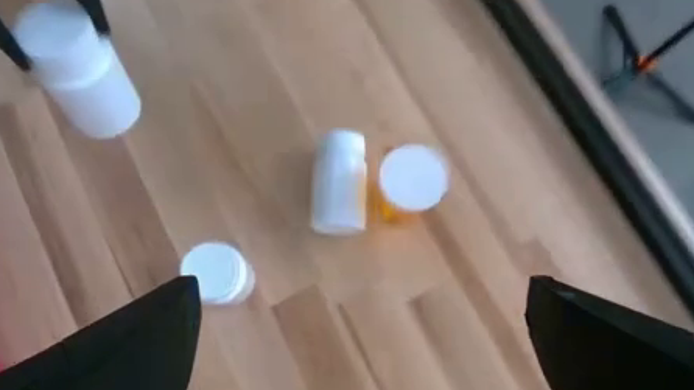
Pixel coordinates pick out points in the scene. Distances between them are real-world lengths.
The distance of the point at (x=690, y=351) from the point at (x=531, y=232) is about 33.3 centimeters.
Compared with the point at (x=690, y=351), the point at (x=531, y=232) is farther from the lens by 32.0 centimeters.
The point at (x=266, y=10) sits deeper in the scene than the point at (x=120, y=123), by 15.3 centimeters.
